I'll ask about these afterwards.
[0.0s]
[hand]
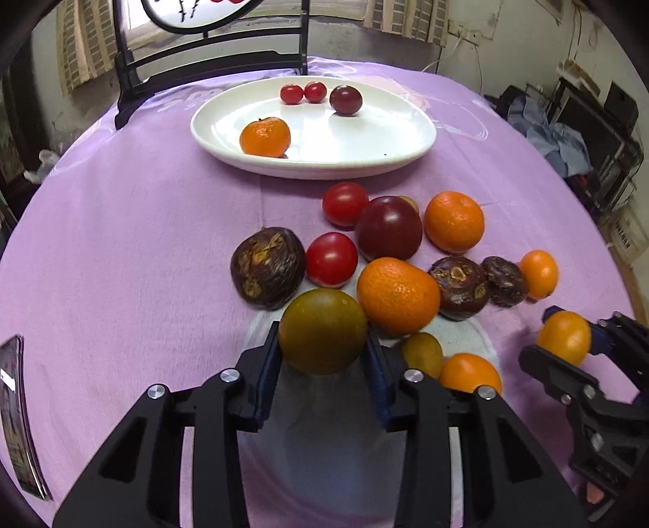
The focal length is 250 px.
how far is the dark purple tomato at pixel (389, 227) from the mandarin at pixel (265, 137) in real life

Approximately 123 millimeters.

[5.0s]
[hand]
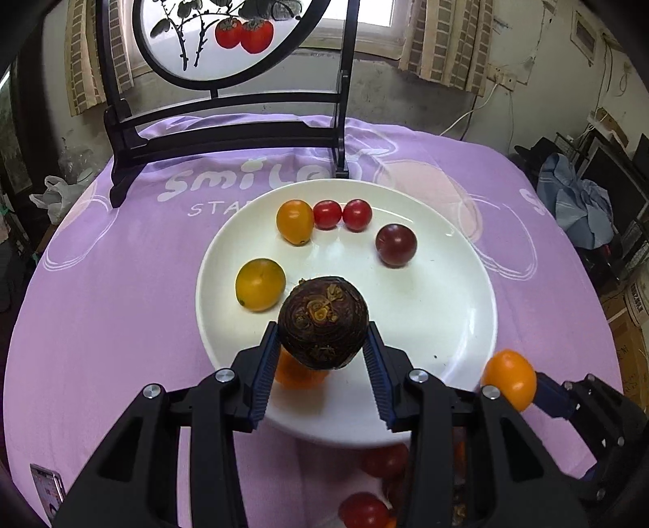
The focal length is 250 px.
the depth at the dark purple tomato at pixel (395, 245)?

Approximately 215 millimeters.

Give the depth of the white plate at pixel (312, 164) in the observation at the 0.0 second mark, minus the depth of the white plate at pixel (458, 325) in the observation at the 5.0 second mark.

-44 millimeters.

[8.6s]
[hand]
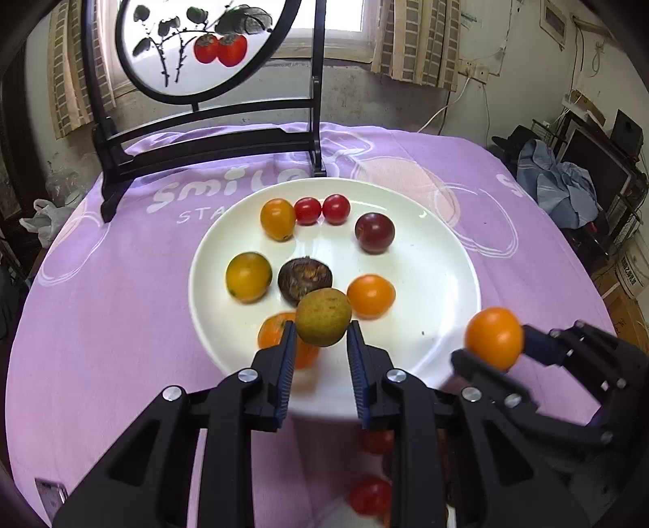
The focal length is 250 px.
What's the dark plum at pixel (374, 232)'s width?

Approximately 40 millimeters.

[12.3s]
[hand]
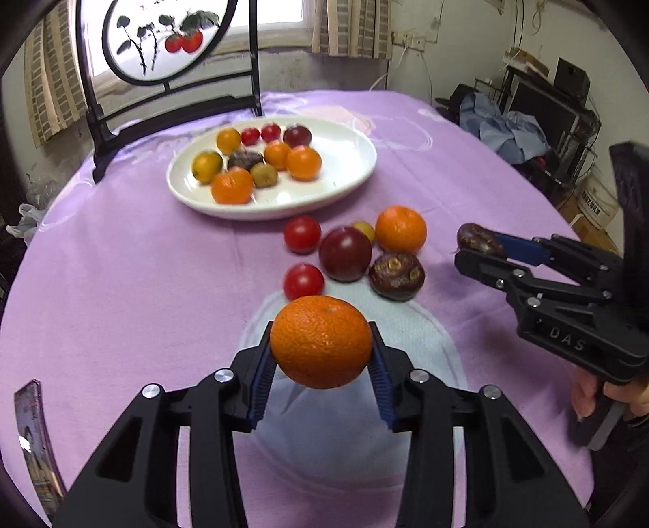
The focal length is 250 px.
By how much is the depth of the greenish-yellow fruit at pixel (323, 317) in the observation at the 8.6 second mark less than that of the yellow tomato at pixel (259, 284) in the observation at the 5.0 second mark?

65 millimeters.

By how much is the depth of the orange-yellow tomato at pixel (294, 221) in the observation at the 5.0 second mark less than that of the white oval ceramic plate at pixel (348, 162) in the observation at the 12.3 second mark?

72 millimeters.

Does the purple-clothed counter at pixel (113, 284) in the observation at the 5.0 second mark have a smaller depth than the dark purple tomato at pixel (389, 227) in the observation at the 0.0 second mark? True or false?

False.

